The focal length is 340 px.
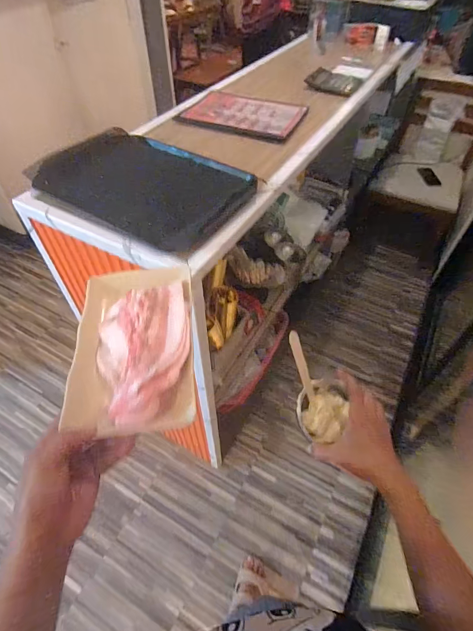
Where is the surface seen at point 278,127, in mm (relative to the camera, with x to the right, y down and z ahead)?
(108, -483, 885)

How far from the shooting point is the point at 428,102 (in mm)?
1805

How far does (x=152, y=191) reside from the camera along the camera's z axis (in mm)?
699

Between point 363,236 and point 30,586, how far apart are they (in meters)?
1.933

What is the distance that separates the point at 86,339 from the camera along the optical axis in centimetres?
37.5

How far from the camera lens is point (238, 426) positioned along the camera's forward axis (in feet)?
4.682

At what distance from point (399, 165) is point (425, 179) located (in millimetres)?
198

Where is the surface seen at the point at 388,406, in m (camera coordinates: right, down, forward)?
(0.685, 0.410, 1.555)

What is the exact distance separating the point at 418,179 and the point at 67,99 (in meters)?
2.223

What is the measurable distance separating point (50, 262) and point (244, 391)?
79.1 centimetres

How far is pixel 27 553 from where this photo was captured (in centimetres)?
26.0

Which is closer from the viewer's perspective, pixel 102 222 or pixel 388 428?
pixel 102 222

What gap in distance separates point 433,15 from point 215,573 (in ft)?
7.103

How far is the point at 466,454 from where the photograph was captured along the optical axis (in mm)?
938

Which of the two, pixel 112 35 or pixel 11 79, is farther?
pixel 112 35

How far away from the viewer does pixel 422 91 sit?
5.910ft

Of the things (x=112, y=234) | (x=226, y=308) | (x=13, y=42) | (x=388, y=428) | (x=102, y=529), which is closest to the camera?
(x=112, y=234)

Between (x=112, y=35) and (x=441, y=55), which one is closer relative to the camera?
(x=441, y=55)

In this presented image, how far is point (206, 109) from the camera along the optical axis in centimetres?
96.6

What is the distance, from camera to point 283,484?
1293 mm

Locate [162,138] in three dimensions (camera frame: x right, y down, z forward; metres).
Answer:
(-0.193, -0.462, 0.898)

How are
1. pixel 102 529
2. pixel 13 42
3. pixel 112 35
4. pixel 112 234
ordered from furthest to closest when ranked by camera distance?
pixel 112 35, pixel 13 42, pixel 102 529, pixel 112 234

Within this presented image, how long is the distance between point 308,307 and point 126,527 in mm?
1249
